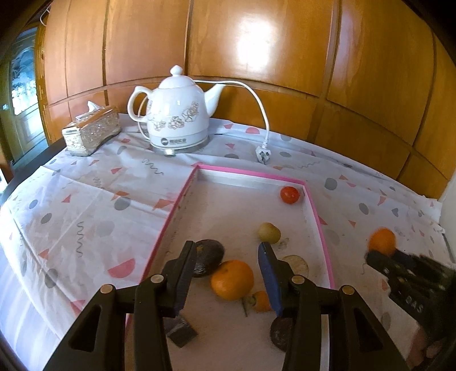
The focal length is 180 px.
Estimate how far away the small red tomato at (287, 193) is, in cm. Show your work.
Actual size ≈ 3.1 cm
Opposite edges: (280, 190), (298, 199)
Size in pixels = √((298 − 280)² + (199 − 190)²) = 20 px
Depth = focal length × actual size / size in pixels = 180 × 3.1 / 20 = 27.9 cm
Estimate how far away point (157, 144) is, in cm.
36.1
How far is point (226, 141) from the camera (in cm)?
42.6
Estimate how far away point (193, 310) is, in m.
0.143
